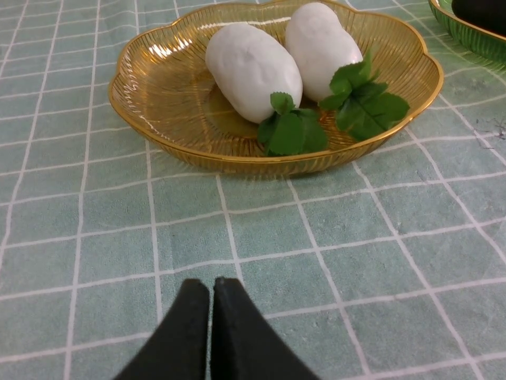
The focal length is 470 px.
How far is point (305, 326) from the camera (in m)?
0.24
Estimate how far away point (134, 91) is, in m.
0.39
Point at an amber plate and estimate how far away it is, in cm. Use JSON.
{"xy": [166, 98], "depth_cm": 41.1}
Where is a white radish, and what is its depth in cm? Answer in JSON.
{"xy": [253, 69], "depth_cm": 34.3}
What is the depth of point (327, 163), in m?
0.30
